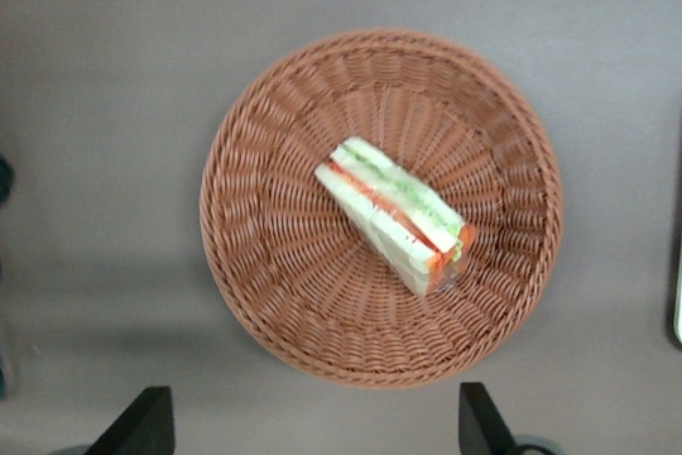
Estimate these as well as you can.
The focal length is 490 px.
**Question:** Consider the sandwich. Is the round reddish-brown basket seen at (265, 281) to its right or its left in the image?
**Answer:** left

**Question:** Can you confirm whether the round reddish-brown basket seen at (265, 281) is wider than 20 centimeters?
**Answer:** yep

